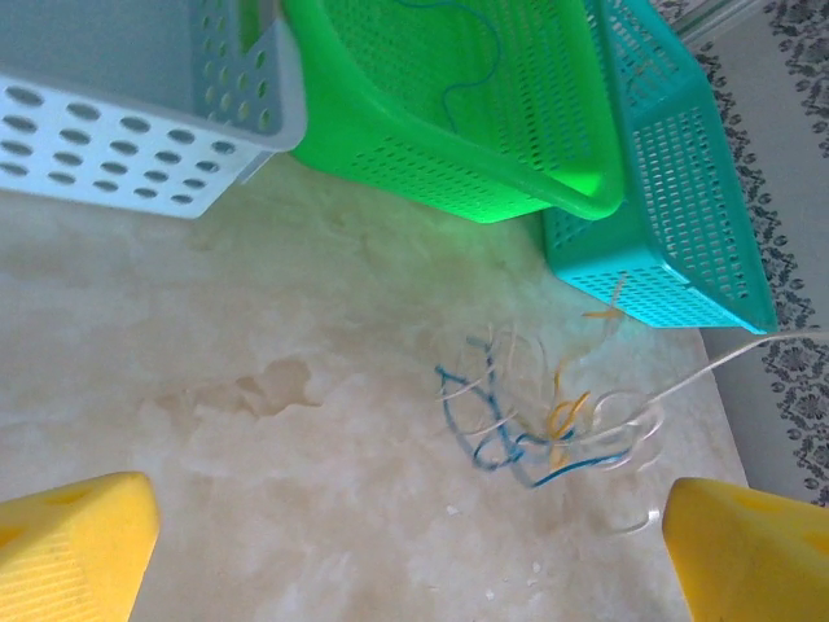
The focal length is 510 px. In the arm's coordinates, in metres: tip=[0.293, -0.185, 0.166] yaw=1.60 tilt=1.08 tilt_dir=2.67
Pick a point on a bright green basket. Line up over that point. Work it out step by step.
Bright green basket: at (468, 106)
Spot straight below the gripper: (152, 523)
Offset right in the image ≈ 0.179 m
Offset up in the image ≈ 0.329 m
Image right, in the arm's axes = (cos(yaw), sin(yaw)) = (cos(1.60), sin(1.60)) = (-0.029, 1.000)
Image up, in the arm's axes = (-sin(yaw), cos(yaw)) = (-1.000, -0.029)
Move = offset right × image right + offset up × image up = 0.179 × (-0.029, 1.000) + 0.329 × (-1.000, -0.029) = (-0.334, 0.169) m
New position = tip + move = (0.293, -0.185) + (-0.334, 0.169) = (-0.041, -0.016) m
Length of the move = √((-0.334)² + 0.169²) = 0.374 m
Lined up before moving (within 0.02 m)? 0.374 ≥ 0.02, so no
